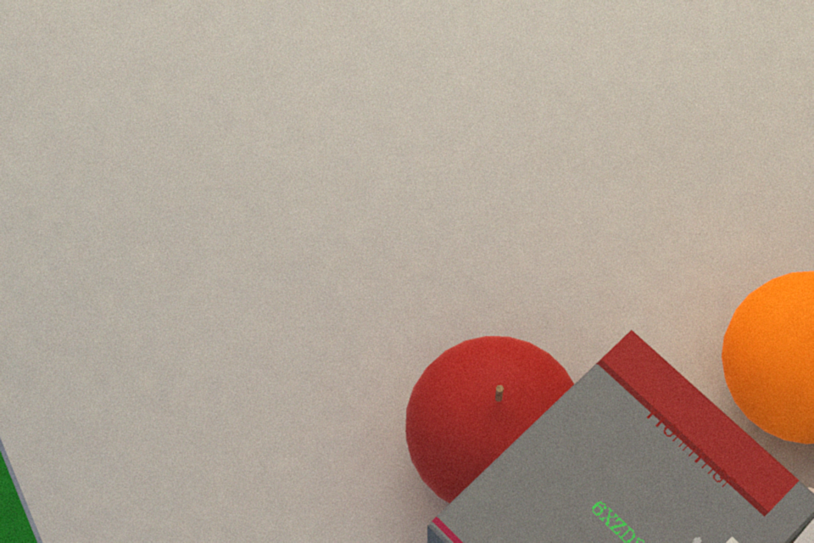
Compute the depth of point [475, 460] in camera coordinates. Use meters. 0.550 m from the camera.
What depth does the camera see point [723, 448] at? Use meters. 0.382 m, roughly.
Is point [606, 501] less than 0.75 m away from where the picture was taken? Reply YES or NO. YES
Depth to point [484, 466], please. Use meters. About 0.550 m from the camera.
